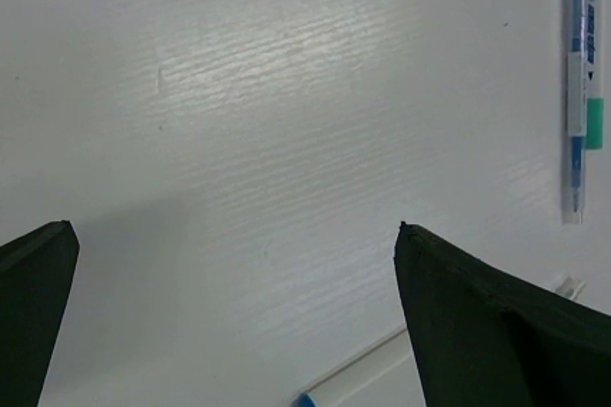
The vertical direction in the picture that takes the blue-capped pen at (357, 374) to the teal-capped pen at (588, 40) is up.
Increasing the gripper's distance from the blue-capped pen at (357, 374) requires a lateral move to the left.
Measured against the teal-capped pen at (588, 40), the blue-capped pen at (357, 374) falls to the left in the image.
